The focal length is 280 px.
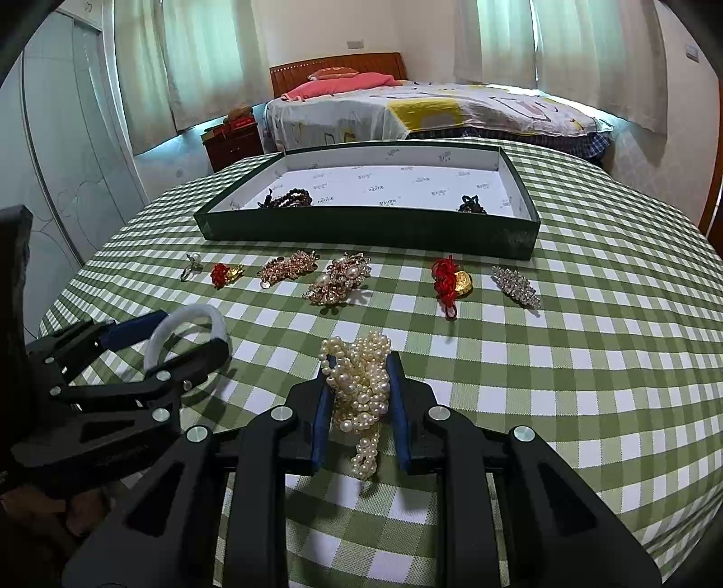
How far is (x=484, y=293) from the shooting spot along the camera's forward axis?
0.17 metres

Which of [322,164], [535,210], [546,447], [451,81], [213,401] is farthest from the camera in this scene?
[451,81]

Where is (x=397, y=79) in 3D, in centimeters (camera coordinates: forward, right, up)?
(224.3, 36.7, 217.5)

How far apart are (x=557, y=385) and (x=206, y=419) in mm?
193

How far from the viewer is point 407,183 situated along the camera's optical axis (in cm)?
31.0

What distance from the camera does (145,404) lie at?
81 mm

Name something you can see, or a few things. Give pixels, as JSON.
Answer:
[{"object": "pearl strand", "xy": [360, 387]}]

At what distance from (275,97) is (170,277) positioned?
2464 millimetres

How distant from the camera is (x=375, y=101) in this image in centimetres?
59.2

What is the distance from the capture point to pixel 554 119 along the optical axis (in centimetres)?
77.9

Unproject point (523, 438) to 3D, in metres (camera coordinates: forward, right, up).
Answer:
(0.060, 0.045, -0.041)

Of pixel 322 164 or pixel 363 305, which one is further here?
pixel 322 164

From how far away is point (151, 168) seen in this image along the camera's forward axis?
5.966 ft

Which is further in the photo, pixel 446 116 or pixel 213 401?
pixel 446 116

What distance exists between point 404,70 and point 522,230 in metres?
3.06

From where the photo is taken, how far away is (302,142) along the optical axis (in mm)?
1236

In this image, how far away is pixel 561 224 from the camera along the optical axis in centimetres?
22.0

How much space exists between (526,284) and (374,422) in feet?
0.43
